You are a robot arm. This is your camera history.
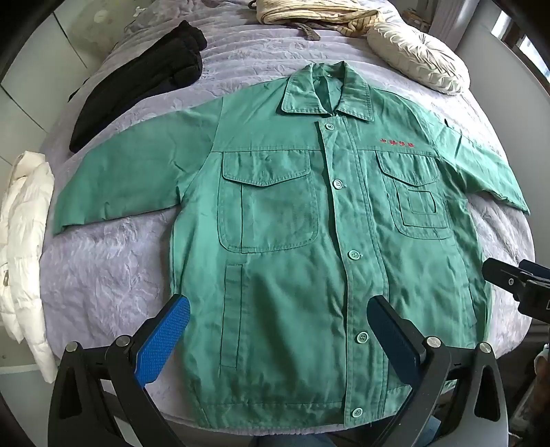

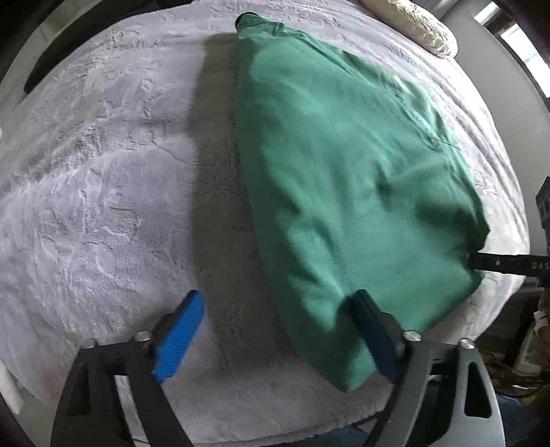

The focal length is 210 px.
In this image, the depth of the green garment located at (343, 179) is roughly 11.9 centimetres.
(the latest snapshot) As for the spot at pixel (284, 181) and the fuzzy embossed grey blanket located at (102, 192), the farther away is the fuzzy embossed grey blanket located at (102, 192).
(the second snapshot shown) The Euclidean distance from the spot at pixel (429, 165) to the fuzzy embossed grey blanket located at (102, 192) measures 28.0 centimetres.
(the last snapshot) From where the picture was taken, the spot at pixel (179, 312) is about 8.9 centimetres away.
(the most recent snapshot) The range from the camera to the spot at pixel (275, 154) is 11.4 centimetres.
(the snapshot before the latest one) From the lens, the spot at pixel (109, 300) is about 24.5 centimetres away.
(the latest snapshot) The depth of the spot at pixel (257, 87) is 12.9 centimetres.
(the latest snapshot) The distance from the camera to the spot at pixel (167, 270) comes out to 13.4 centimetres.
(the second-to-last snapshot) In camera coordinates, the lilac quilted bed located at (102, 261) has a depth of 26.3 centimetres.
